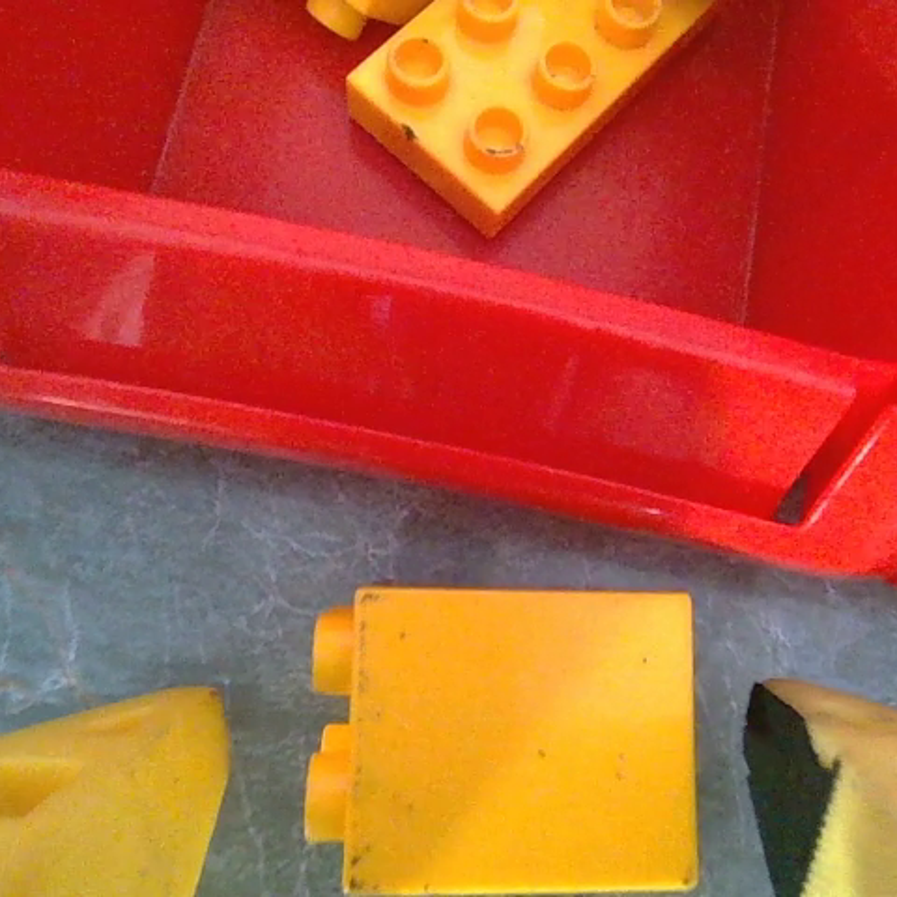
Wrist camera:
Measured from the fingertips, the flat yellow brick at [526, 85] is 9 centimeters away.
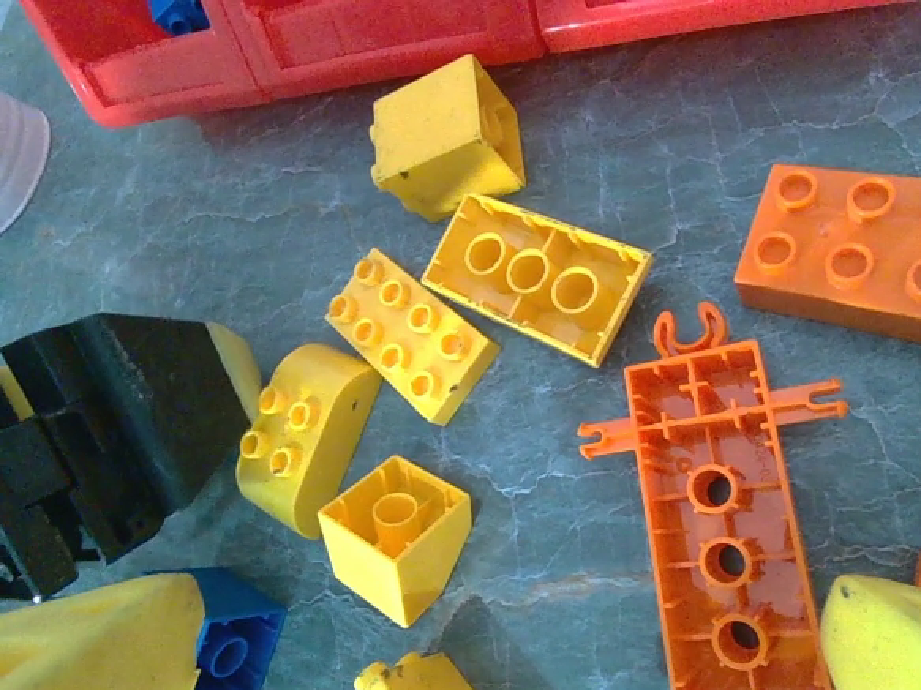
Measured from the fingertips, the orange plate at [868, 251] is 11 centimeters away.
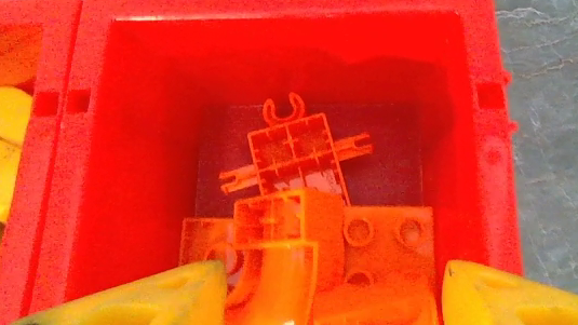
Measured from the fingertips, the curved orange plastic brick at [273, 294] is 4 centimeters away.
